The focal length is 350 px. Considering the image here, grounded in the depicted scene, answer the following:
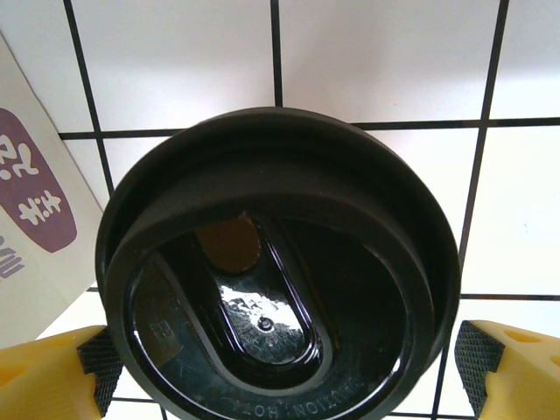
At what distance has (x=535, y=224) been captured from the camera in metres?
0.18

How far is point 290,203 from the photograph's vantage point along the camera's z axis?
6.2 cm

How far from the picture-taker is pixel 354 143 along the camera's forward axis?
0.07 metres

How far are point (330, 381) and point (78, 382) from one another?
5.8cm

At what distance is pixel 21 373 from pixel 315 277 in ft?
0.20

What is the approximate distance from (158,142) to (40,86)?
67 mm

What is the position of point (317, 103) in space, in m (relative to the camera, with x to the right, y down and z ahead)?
(0.018, -0.054, 0.171)

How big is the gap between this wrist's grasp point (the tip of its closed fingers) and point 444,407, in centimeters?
20.7

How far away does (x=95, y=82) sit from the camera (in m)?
0.18

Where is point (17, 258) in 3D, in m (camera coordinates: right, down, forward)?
(-0.114, 0.019, 0.148)

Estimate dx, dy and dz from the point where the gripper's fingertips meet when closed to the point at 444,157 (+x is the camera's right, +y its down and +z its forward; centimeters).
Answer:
(8.1, -6.3, 8.1)

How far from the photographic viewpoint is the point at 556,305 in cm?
20.0

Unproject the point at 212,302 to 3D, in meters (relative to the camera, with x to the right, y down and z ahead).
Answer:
(-0.015, 0.020, 0.079)

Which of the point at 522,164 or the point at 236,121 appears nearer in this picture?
the point at 236,121

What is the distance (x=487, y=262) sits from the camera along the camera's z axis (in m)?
0.19

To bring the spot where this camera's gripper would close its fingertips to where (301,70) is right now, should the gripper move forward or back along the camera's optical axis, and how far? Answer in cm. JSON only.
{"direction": "forward", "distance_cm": 7.3}

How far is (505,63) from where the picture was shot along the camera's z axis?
0.16 metres

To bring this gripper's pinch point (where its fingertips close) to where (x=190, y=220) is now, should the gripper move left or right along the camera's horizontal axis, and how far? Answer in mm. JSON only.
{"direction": "left", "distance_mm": 19}

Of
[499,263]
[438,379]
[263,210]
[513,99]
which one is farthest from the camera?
[438,379]

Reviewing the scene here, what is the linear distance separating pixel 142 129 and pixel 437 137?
15.3 cm

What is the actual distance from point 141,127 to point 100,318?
0.454ft

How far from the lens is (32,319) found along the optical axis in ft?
0.48

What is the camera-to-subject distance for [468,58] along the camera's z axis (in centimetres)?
15.7

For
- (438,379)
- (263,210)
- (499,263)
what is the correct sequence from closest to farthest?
(263,210), (499,263), (438,379)

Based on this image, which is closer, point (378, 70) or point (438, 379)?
point (378, 70)

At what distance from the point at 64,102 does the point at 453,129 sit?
0.661ft
